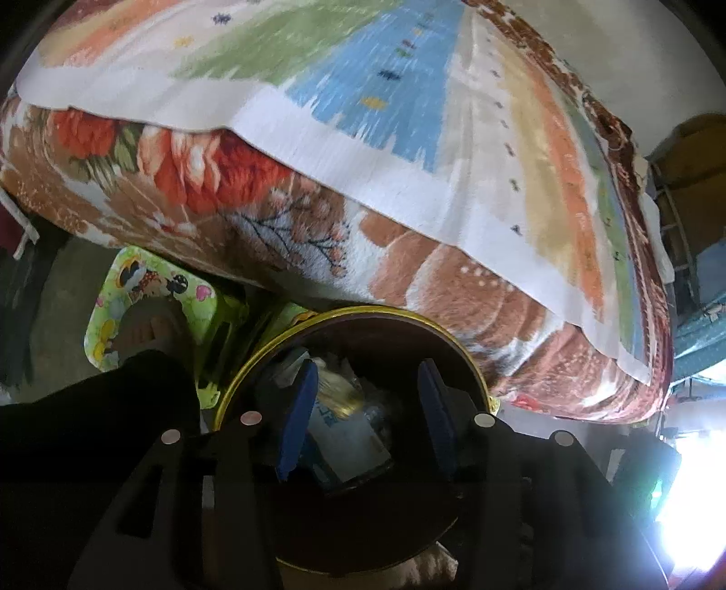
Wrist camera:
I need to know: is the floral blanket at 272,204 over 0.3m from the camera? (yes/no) no
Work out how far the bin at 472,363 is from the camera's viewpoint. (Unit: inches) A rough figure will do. approximately 9in
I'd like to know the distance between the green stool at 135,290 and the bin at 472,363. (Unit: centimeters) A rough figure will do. approximately 48cm
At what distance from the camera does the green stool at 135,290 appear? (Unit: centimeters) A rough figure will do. approximately 33cm
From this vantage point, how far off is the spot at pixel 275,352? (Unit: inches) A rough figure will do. approximately 7in
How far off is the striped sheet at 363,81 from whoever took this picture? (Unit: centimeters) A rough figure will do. approximately 18cm
